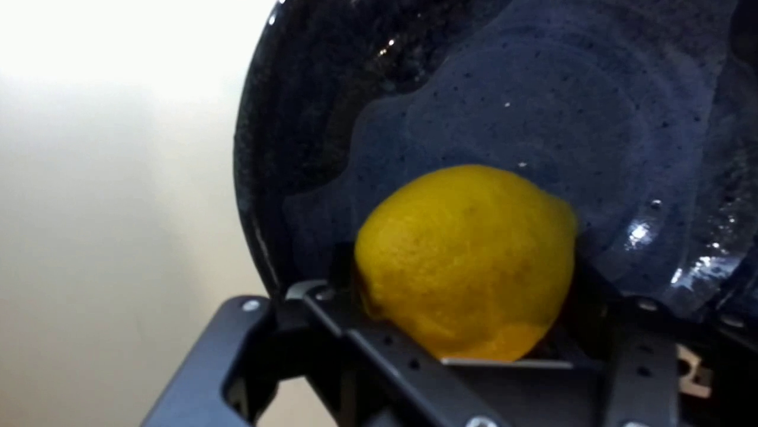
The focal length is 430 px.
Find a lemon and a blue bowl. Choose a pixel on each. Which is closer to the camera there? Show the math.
Lemon: pixel (468, 260), depth ≈ 12.9 cm
Blue bowl: pixel (532, 106), depth ≈ 16.9 cm
Comparison: 12.9 < 16.9
Answer: lemon
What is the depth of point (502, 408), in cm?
8.2
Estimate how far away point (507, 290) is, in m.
0.130
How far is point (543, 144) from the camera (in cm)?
17.0
